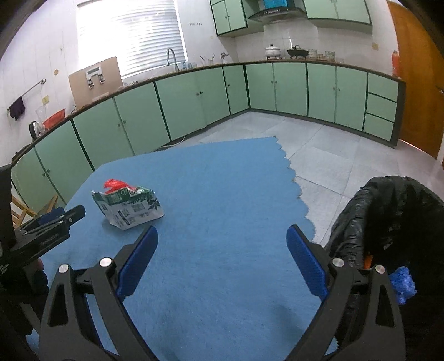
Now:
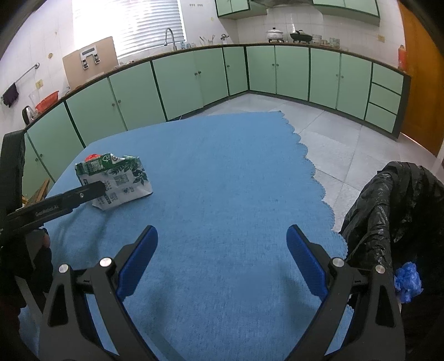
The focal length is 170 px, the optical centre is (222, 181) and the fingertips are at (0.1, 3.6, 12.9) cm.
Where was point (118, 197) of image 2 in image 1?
[135, 220]
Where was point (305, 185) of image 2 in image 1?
[291, 205]
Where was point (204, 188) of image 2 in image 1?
[207, 211]
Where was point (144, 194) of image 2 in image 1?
[158, 217]
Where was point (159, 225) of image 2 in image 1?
[172, 240]
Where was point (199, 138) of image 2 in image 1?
[203, 166]
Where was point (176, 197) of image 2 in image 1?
[184, 218]
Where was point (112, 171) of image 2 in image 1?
[130, 202]
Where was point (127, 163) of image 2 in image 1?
[143, 195]
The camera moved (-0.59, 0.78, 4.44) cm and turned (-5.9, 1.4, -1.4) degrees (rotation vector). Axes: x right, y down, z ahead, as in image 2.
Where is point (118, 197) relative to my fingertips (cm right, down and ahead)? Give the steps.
In image 1: (135, 220)
Lens distortion: too large to triangulate
Depth ≈ 18.9 cm
Right of the camera ≈ -13.5 cm
Down from the camera ≈ 2.0 cm
From the fingertips = (right, down, depth) - fingertips = (-13.5, 2.0, 18.9) - (0.1, 3.6, 12.9) = (-13.6, -1.6, 6.0) cm
Is that point where the fingertips would close? no
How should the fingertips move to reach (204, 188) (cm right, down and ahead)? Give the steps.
In image 1: (207, 211)
Lens distortion: small
Without the rotation = (207, 211) rotated by (5.9, -1.4, 1.4) degrees = (203, 193)
Disparity in y = 193 - 188 = 5 px, too small to triangulate
Depth ≈ 20.0 cm
Right of the camera = (x - centre x) × depth / focal length = (204 - 222) × 20.0 / 170 = -2.1 cm
Down from the camera = (y - centre y) × depth / focal length = (188 - 181) × 20.0 / 170 = 0.8 cm
From the fingertips = (right, down, depth) - fingertips = (-2.1, 0.8, 20.0) - (0.1, 3.6, 12.9) = (-2.2, -2.8, 7.1) cm
Is that point where the fingertips would close? no
